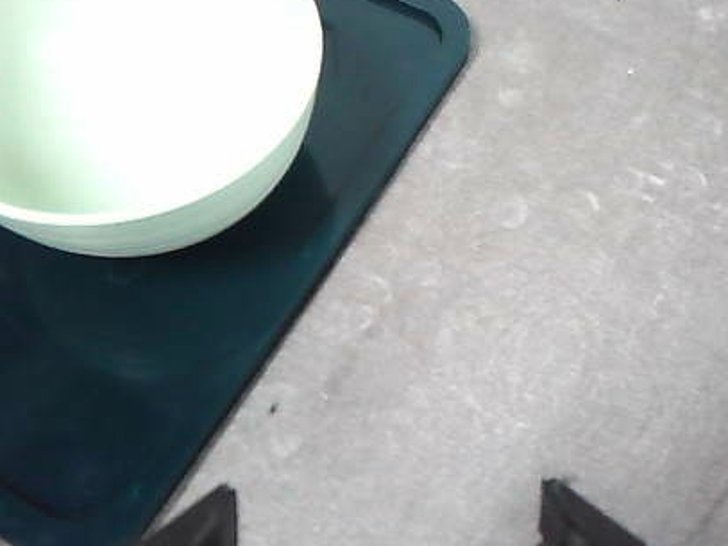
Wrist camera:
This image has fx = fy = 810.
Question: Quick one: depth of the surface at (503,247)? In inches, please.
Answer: Looks like 11.8 inches.

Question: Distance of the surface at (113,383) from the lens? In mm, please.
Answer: Depth: 271 millimeters.

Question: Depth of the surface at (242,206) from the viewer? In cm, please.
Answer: Close to 26.0 centimeters.

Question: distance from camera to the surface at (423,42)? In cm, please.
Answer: 34.7 centimeters or so.

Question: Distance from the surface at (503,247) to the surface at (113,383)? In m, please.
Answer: About 0.146 meters, straight-line.

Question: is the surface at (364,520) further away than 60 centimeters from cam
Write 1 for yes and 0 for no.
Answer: 0

